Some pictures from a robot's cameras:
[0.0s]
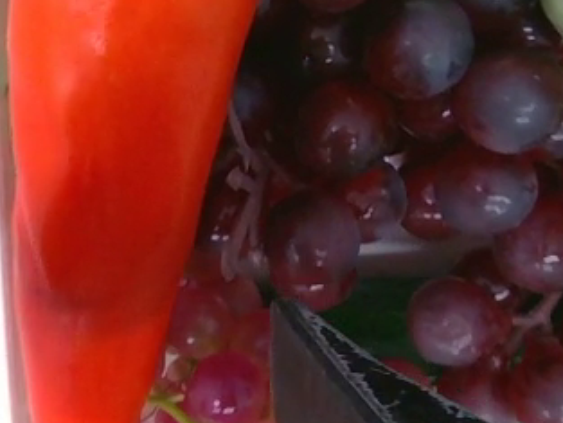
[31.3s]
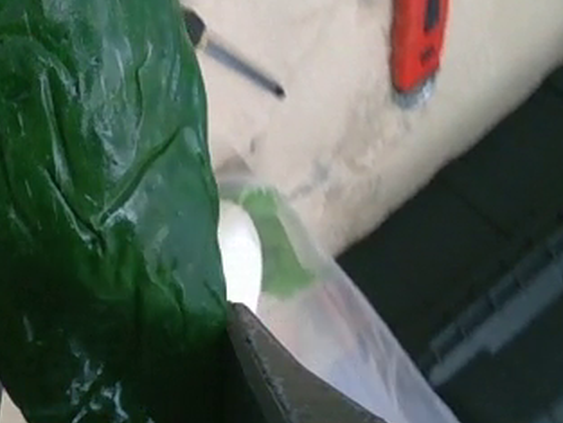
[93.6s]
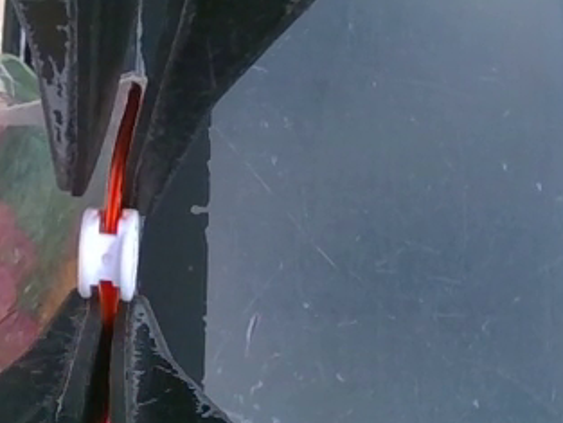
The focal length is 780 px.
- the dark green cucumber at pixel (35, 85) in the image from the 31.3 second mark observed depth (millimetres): 88
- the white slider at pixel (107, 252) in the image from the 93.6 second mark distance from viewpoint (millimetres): 129
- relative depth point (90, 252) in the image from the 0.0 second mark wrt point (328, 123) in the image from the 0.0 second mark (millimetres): -21
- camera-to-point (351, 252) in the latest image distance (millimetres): 518
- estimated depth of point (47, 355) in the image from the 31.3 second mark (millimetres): 107
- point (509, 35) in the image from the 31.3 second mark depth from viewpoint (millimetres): 582
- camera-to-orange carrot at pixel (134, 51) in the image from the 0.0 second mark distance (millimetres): 118
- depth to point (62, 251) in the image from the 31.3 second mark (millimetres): 99
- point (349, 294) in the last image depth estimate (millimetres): 512
